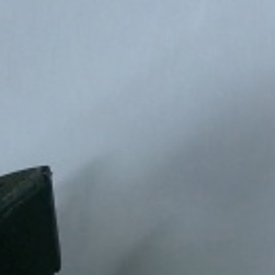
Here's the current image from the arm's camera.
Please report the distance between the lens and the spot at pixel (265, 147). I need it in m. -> Maybe 0.123 m.
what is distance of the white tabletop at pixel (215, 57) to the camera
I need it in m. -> It's 0.138 m away.
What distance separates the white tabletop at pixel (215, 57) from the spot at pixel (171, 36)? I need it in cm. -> Close to 1.6 cm.
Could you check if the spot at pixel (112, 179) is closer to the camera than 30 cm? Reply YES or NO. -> YES
